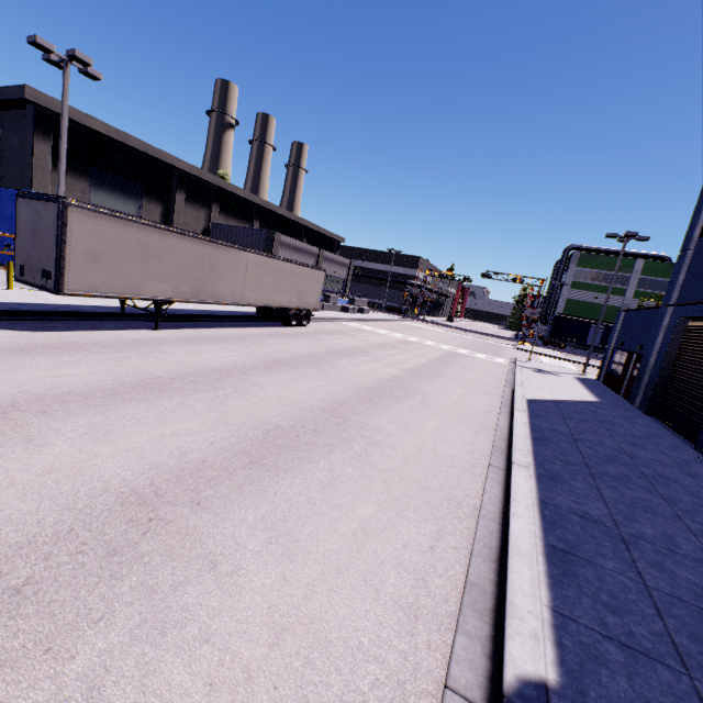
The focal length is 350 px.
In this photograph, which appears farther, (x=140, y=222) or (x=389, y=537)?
(x=140, y=222)

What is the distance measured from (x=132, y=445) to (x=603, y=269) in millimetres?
63601

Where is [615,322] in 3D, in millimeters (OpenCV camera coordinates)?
(17979, -1981, 23922)

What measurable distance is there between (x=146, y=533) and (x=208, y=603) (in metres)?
1.21

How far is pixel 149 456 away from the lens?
542 cm

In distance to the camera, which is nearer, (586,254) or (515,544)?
(515,544)

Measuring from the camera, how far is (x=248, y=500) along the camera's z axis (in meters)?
4.85

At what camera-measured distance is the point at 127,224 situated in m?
11.8

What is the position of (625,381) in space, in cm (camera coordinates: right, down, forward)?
(1534, 169, 1967)

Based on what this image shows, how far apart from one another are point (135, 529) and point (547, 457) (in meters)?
7.95

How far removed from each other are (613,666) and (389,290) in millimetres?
60346

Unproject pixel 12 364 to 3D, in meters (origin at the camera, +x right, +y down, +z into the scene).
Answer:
(-7.59, 0.28, 7.88)

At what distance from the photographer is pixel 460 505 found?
5.77 m

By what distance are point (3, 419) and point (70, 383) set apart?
189cm

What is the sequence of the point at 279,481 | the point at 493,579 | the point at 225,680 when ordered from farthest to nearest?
the point at 279,481 > the point at 493,579 > the point at 225,680

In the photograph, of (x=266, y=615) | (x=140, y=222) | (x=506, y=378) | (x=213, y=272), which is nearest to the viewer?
(x=266, y=615)

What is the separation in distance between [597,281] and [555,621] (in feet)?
203

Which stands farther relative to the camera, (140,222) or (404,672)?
(140,222)

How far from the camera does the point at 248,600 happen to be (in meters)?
3.39

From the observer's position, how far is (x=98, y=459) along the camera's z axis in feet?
16.7

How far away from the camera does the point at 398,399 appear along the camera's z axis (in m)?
11.1

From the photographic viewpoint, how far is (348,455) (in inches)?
265

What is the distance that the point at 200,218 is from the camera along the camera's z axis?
1325 inches
